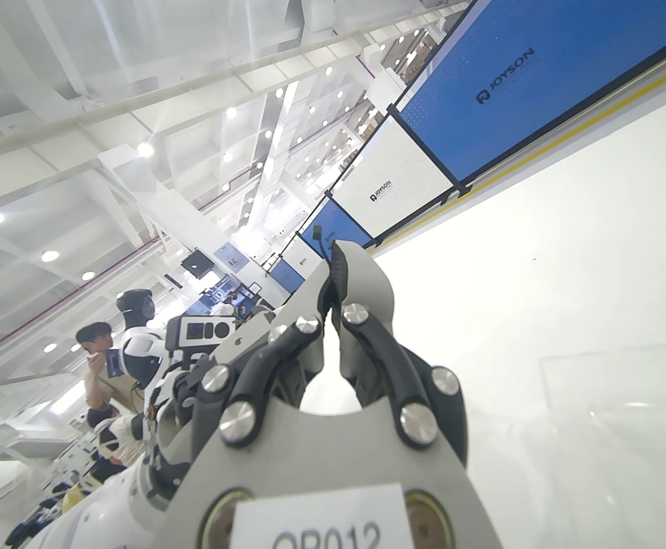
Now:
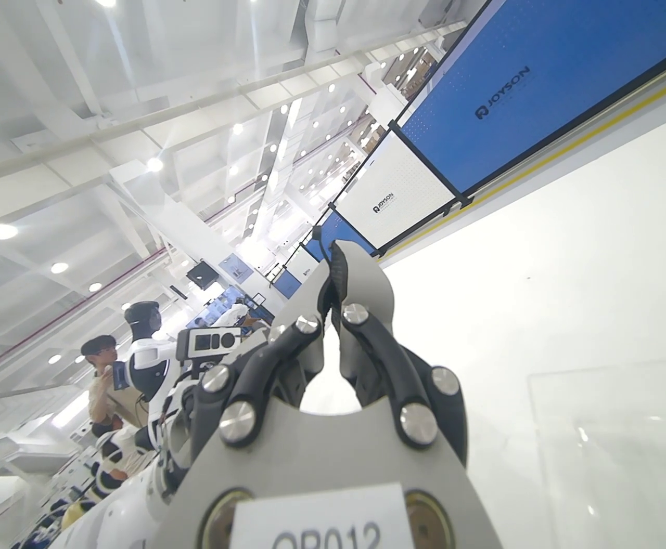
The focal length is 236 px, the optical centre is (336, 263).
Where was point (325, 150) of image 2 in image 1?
[322, 137]
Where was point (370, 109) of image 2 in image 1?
[368, 94]
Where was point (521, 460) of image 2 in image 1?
[528, 449]
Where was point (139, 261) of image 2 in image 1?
[133, 249]
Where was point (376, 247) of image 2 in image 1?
[373, 236]
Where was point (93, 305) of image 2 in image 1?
[87, 294]
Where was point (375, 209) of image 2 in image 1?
[372, 197]
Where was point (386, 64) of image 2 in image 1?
[386, 46]
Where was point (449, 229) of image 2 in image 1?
[447, 216]
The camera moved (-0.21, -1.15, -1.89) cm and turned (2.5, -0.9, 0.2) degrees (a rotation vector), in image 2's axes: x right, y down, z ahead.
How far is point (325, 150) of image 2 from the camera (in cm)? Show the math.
Same point in image 1: (322, 137)
Lens distortion: small
Corrected for the turn = (322, 137) rotated by (-2.5, 0.9, -0.2) degrees = (326, 150)
Shift in x = 326 - 325 = 1 px, too small to triangulate
Estimated depth: about 886.8 cm
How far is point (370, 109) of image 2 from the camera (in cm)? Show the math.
Same point in image 1: (368, 94)
Lens distortion: small
Corrected for the turn = (368, 94) rotated by (-2.5, 0.9, -0.2) degrees = (370, 109)
Shift in x = 370 - 370 = 0 px, too small to triangulate
Estimated depth: about 870.7 cm
